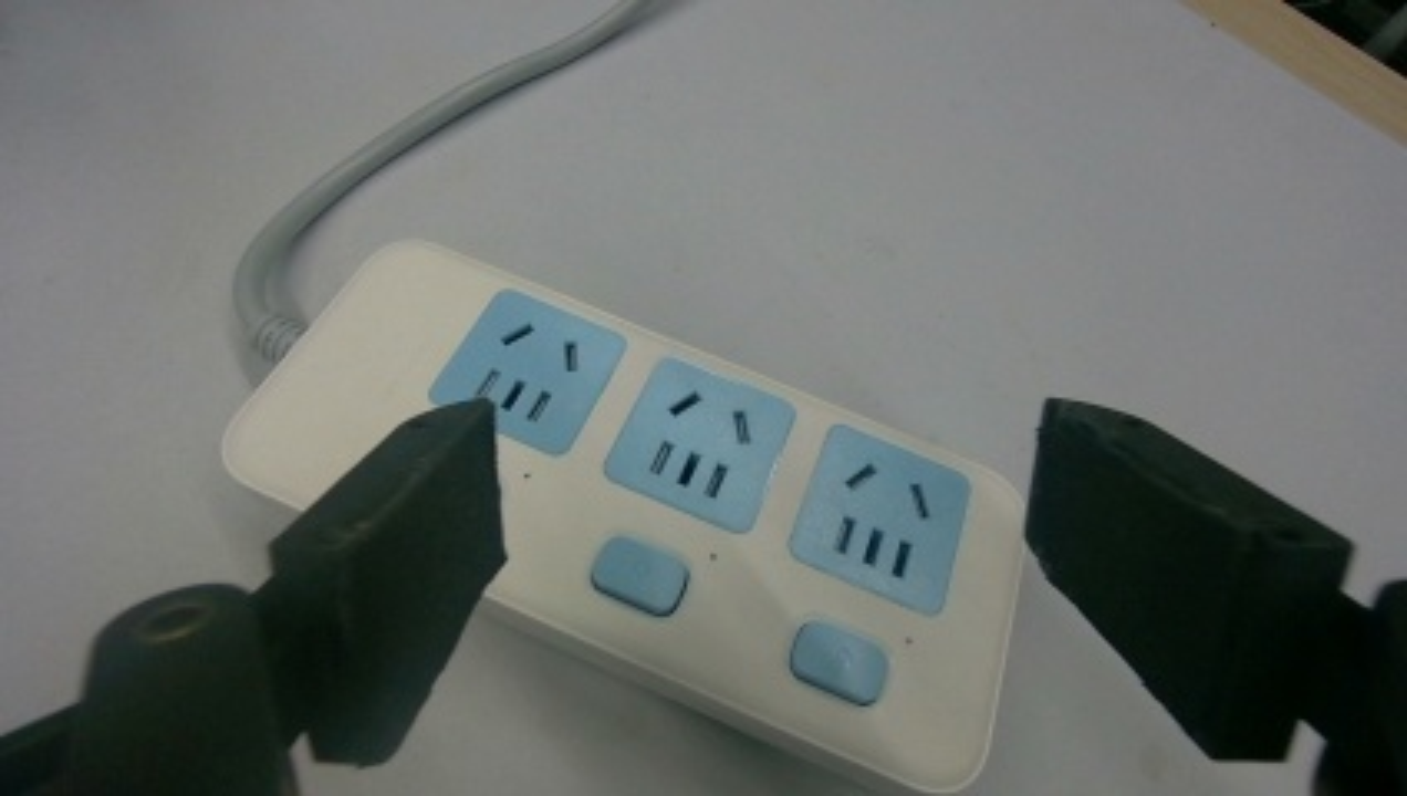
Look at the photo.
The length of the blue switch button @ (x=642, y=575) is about 2 centimeters.
